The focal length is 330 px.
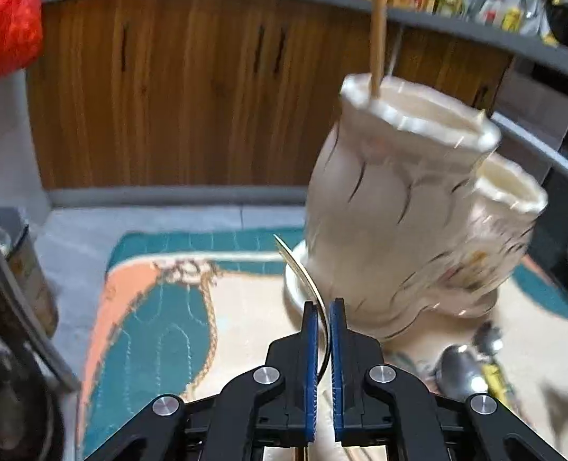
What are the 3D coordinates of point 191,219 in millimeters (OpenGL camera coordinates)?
(-320, 39, -1099)

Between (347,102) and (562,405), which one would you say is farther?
(562,405)

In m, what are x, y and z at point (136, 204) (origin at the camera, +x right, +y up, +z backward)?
(-0.537, 0.092, -1.099)

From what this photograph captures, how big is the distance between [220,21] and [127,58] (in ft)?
0.953

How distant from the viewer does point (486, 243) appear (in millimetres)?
172

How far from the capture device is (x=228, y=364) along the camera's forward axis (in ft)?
0.605

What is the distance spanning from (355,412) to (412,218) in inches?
3.76

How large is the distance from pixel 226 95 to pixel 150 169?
35.4 cm

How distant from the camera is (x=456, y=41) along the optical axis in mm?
628

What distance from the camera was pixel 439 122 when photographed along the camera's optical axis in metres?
0.173

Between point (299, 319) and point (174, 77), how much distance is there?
0.878 metres

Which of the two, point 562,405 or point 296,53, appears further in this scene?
point 296,53

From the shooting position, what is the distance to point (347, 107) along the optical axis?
14.1 cm

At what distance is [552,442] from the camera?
5.31 inches

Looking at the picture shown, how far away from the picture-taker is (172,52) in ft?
2.624

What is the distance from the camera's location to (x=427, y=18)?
690 mm

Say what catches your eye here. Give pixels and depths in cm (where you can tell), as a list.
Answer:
- gold fork [307,276]
- cream two-pot ceramic holder [410,221]: 13.9 cm
- wooden stick [378,25]

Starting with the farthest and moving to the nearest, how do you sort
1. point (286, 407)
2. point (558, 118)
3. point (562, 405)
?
point (558, 118), point (562, 405), point (286, 407)
